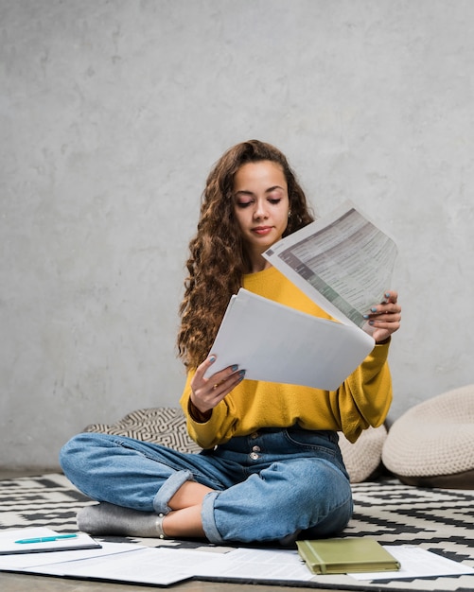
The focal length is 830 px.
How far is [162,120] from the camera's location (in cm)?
315

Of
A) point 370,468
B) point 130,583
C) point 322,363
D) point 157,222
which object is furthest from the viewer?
point 157,222

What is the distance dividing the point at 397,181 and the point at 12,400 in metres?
1.68

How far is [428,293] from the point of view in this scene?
285cm

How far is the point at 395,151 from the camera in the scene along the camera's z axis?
9.49ft

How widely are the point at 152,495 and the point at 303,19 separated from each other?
2.08 meters

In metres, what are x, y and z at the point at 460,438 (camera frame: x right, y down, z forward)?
(0.63, 0.40, 2.36)

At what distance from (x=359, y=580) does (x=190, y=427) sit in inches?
19.9

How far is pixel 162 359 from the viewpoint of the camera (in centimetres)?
312

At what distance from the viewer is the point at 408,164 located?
288cm

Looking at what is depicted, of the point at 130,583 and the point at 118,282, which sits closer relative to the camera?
the point at 130,583

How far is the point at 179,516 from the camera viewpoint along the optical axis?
142cm

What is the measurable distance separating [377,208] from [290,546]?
174cm

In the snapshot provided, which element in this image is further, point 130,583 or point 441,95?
point 441,95

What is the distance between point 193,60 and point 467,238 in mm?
1205

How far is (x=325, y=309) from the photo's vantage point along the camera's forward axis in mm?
1278

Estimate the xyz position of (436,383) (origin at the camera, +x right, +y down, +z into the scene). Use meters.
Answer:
(0.68, 0.30, 2.83)

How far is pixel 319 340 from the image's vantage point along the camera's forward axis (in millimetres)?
1247

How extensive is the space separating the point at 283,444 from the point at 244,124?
5.93ft

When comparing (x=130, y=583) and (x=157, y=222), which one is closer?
(x=130, y=583)

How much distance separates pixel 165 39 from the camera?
3.15 m

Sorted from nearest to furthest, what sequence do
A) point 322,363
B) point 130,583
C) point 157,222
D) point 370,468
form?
point 130,583
point 322,363
point 370,468
point 157,222

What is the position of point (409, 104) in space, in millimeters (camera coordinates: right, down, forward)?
(593, -660, 2877)
